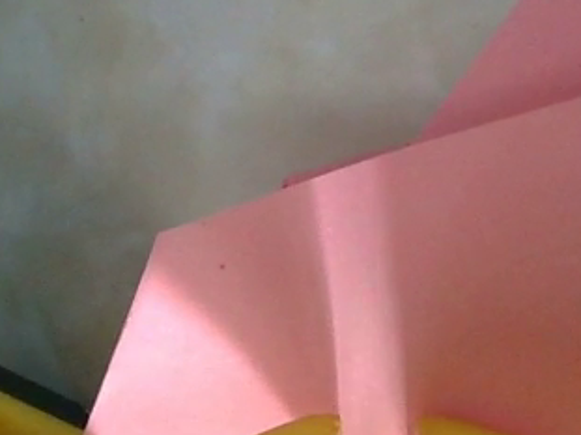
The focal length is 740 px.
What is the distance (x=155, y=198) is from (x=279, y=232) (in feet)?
0.11

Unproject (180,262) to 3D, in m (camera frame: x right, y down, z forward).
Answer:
(-0.018, 0.007, 0.123)

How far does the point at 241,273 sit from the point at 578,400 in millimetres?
52

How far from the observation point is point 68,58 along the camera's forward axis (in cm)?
14.6

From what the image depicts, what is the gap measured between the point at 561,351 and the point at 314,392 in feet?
0.11

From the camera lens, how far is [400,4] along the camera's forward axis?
0.10m

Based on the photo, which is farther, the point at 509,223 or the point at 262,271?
the point at 262,271

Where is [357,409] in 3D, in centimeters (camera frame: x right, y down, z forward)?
(0.9, 2.5, 9.7)

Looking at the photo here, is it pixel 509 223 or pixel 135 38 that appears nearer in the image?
pixel 509 223

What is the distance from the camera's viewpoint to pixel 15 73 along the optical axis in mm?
155

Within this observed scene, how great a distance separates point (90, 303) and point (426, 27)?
84mm

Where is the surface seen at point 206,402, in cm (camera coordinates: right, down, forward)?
(-1.3, 2.9, 12.1)

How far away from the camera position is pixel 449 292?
0.09m

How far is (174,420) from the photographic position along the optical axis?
12.3 centimetres

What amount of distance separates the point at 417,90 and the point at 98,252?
0.237ft

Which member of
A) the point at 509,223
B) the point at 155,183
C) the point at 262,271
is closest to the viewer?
the point at 509,223

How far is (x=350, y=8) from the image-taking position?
10.8 centimetres

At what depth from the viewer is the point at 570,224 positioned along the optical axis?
0.277ft

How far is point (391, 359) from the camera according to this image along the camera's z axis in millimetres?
94

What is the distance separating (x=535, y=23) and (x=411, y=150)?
0.076 ft

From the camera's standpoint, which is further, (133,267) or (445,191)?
(133,267)

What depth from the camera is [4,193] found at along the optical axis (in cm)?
16.0

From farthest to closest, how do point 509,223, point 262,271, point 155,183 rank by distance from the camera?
point 155,183, point 262,271, point 509,223
